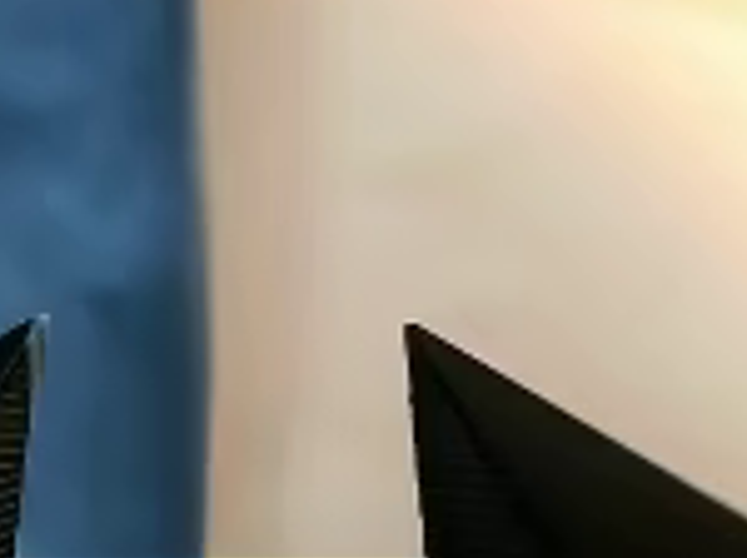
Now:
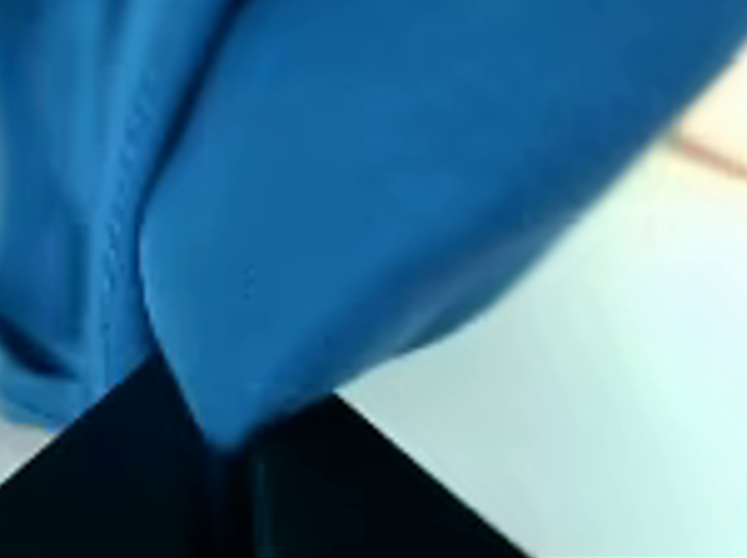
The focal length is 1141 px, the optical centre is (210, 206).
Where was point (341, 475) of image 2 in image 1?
on the gripper
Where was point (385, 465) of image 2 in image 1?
on the gripper
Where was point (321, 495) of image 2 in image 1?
on the gripper
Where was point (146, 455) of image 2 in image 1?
on the gripper
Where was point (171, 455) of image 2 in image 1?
on the gripper
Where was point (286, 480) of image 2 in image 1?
on the gripper
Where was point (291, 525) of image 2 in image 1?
on the gripper
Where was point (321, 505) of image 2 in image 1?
on the gripper
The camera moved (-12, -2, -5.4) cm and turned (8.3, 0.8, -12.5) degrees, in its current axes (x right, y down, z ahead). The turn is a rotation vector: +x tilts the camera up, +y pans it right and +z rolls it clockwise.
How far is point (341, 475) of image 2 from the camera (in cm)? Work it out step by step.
Match in image 1: it moves with the camera, so can't triangulate
Depth ~ 11.6 cm
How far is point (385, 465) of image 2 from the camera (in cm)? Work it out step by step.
Match in image 1: it moves with the camera, so can't triangulate
Depth ~ 11.8 cm
